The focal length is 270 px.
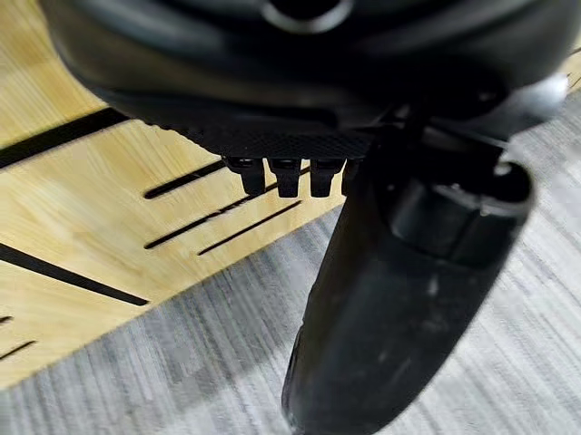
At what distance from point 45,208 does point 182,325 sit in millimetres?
438

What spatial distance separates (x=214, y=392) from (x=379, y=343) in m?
0.609

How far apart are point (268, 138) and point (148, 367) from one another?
65.7 cm

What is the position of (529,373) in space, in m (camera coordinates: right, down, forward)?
(0.467, 0.300, 0.570)

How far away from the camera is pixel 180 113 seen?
0.190 ft

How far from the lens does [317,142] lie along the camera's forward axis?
0.245 ft

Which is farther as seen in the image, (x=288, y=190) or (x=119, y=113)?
(x=119, y=113)

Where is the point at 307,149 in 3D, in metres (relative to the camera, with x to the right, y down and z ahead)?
(0.001, -0.023, 0.081)

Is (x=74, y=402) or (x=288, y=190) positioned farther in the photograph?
(x=74, y=402)

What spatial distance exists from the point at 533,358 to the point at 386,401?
2.391 ft

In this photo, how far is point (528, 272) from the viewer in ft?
2.197

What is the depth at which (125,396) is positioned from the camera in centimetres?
54.3

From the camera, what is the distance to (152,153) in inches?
9.51

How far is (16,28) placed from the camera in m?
0.133

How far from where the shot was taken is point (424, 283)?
52 mm

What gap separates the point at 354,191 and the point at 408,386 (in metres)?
0.049

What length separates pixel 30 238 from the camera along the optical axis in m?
0.244

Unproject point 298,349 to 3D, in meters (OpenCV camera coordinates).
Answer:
(-0.002, 0.035, 0.081)

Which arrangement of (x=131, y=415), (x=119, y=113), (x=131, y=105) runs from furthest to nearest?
(x=131, y=415) → (x=119, y=113) → (x=131, y=105)

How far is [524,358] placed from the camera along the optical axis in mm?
583

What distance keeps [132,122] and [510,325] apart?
77.0cm

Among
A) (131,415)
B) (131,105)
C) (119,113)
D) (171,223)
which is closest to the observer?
(131,105)

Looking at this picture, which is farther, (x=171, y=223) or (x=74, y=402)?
(x=74, y=402)
